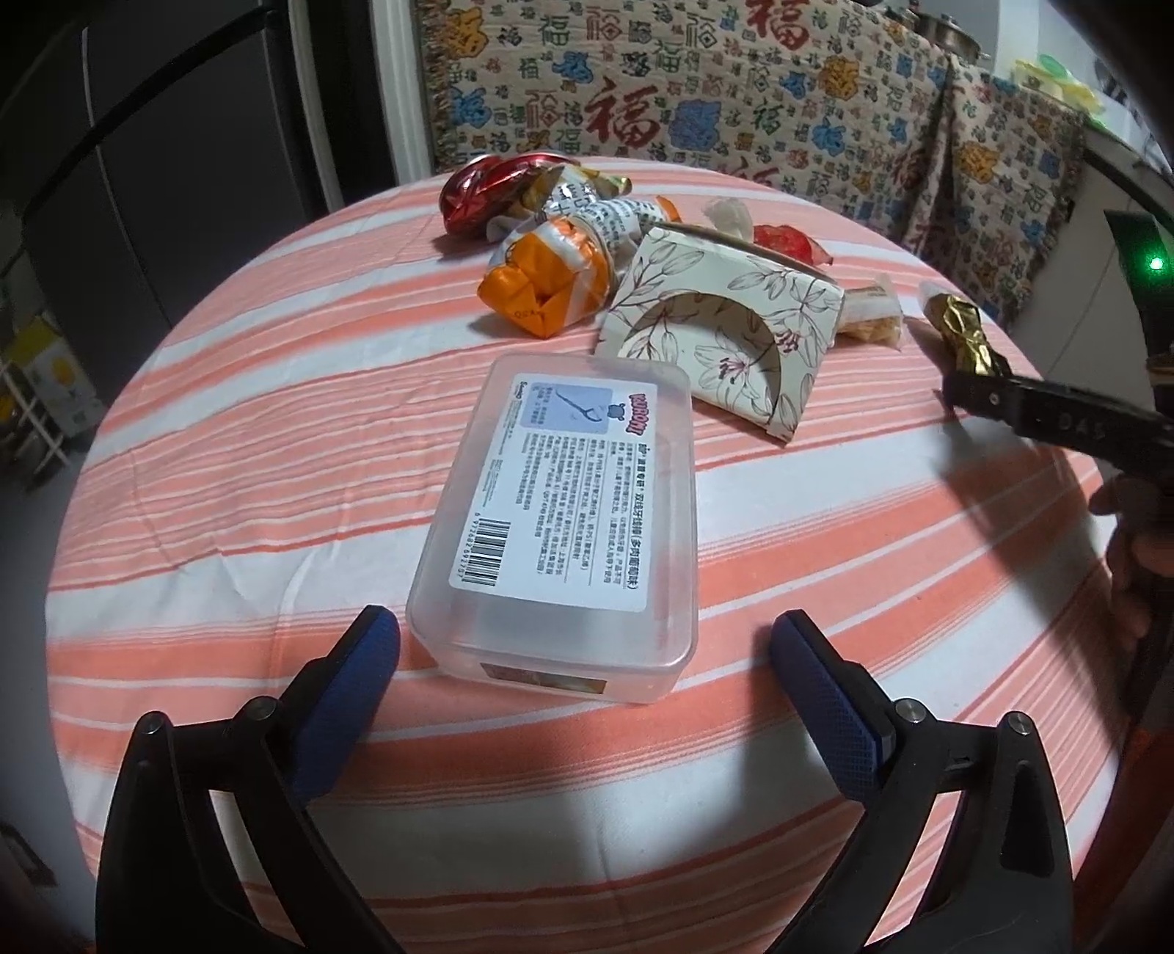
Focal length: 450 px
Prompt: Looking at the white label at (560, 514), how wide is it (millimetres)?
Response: 38 mm.

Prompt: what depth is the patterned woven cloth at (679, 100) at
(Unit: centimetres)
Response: 49.2 cm.

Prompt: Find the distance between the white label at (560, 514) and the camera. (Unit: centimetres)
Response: 9.4 cm.

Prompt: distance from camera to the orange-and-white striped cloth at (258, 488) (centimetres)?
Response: 13.0 cm.

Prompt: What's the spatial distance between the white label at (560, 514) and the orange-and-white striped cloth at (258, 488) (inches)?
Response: 4.6 in.

